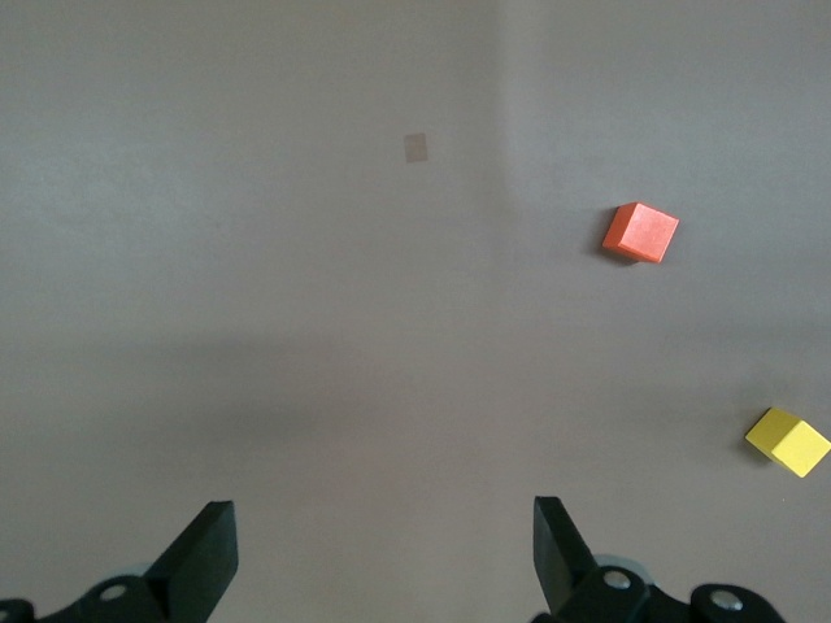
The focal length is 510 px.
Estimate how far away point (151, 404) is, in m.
0.590
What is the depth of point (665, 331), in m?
0.584
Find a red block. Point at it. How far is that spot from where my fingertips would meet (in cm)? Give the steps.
Where the fingertips would meet: pixel (387, 507), depth ≈ 16.4 cm
Red block: pixel (642, 230), depth ≈ 52.1 cm
Forward = object depth - fingertip depth = 52.1 - 16.4 = 35.7 cm
Right of the fingertips ≈ 24.2 cm
Down from the fingertips ≈ -15.3 cm
Total distance = √(forward² + right² + down²) = √(35.7² + 24.2² + (-15.3)²) = 45.8 cm
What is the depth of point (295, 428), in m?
0.596
